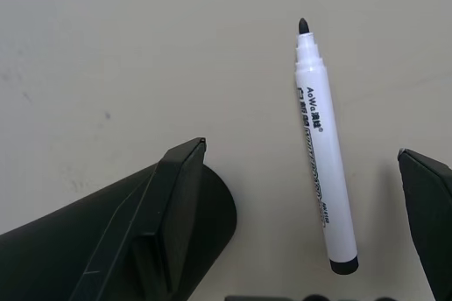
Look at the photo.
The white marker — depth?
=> The range from the camera to the white marker is 157 mm.
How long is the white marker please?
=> From one end to the other, the white marker is roughly 122 mm.
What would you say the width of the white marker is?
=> The white marker measures 14 mm across.
